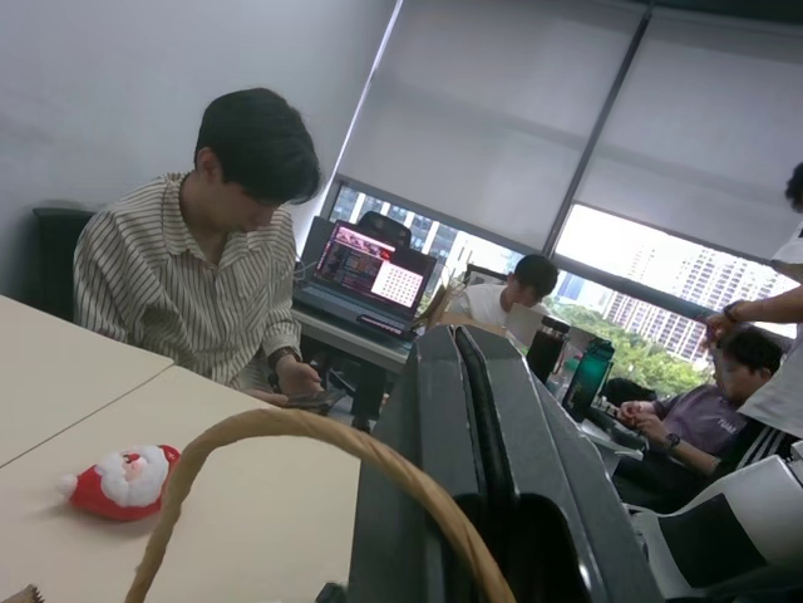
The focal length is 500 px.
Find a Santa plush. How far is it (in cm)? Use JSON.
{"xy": [121, 489], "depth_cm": 36.6}
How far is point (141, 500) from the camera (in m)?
0.37
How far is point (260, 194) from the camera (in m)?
0.82
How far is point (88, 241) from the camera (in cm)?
93.1
